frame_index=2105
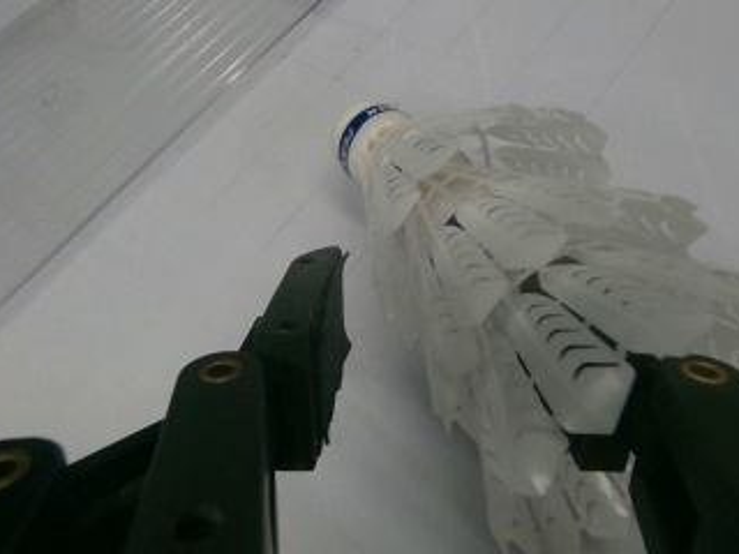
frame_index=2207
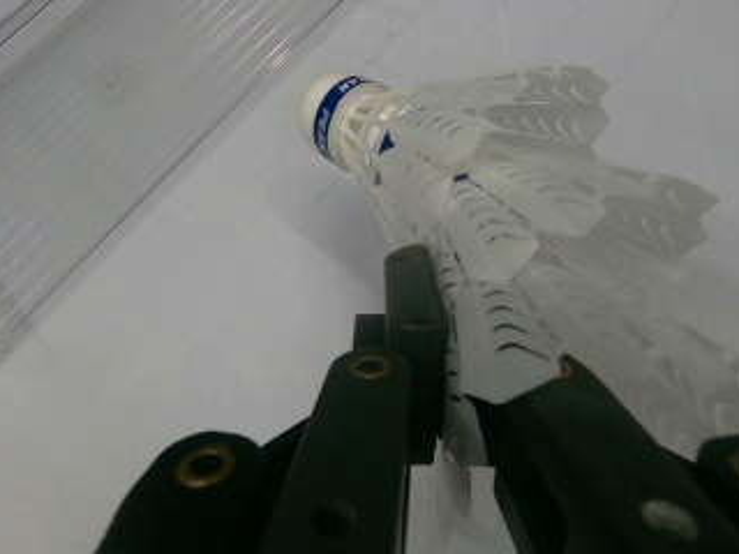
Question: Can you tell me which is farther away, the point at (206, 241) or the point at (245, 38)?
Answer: The point at (245, 38)

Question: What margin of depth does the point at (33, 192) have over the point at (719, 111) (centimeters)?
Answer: Roughly 7.4 cm

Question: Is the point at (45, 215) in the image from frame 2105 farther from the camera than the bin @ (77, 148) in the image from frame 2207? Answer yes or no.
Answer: No

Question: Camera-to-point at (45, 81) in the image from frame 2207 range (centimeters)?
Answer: Roughly 26.4 cm

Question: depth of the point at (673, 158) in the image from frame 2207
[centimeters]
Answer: Roughly 15.2 cm

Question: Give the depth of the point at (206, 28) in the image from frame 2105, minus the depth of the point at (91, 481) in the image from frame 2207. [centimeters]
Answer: 6.8 cm

